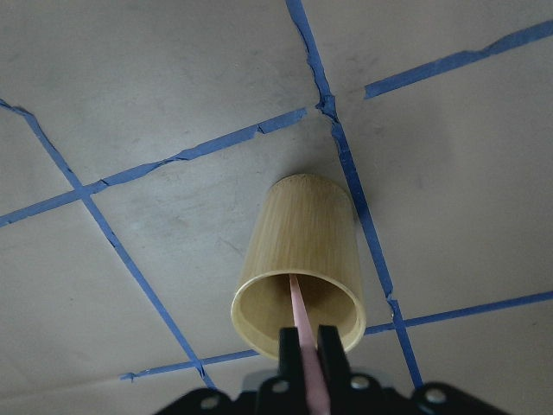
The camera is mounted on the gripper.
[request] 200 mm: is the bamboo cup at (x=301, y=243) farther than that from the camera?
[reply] yes
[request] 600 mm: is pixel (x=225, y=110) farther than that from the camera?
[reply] no
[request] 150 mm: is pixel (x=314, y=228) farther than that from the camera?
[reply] yes
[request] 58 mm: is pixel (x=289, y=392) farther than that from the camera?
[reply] yes
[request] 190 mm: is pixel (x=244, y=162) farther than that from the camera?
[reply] yes
